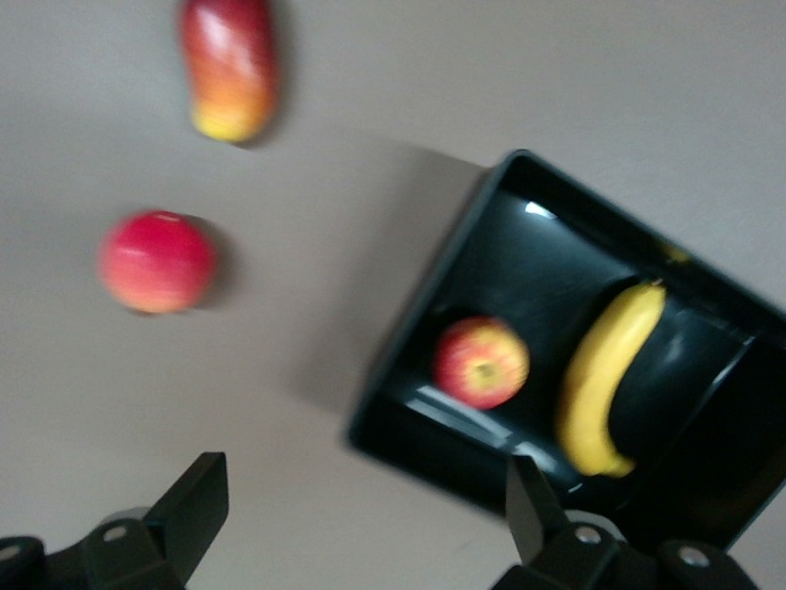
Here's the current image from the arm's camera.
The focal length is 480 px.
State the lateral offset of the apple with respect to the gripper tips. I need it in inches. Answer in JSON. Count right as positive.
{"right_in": 2.9}
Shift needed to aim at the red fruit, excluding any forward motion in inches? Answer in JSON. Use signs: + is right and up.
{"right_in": -6.4, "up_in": 2.9}
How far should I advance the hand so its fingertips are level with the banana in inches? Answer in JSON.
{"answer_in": 9.3}
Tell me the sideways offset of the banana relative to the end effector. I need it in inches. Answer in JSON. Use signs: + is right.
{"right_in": 7.3}
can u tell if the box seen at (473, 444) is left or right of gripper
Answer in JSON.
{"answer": "right"}
